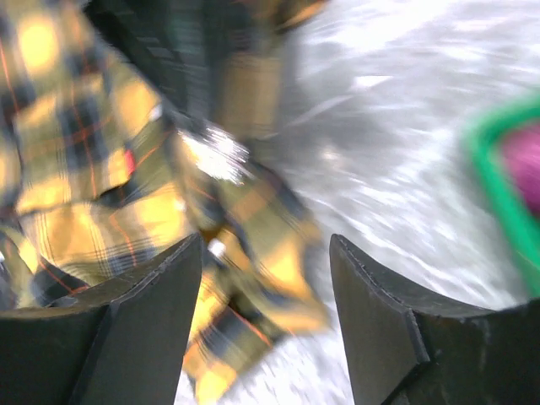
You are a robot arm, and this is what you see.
Q1. How far back from the lens is the surface at (208, 277)? Tell me briefly.
A1. I'd say 11.7 inches.

Q2. How far back from the lens is the surface at (354, 312)? Tell me briefly.
A2. I'd say 4.0 inches.

Q3. How far back from the lens is the surface at (233, 261)? Tell me briefly.
A3. I'd say 11.3 inches.

Q4. How far back from the lens is the surface at (502, 315)? Tell me briefly.
A4. I'd say 1.6 inches.

Q5. How far back from the lens is the surface at (85, 191)? Tell me briefly.
A5. I'd say 13.6 inches.

Q6. How far back from the lens is the surface at (50, 296)? Tell me briefly.
A6. I'd say 12.0 inches.

Q7. Determine the distance from the surface at (233, 261) to the surface at (354, 312). Tell me briefly.
A7. Best guess: 7.7 inches.

Q8. Can you tell how far the surface at (119, 137) is from the camera? Tell me briefly.
A8. About 13.8 inches from the camera.

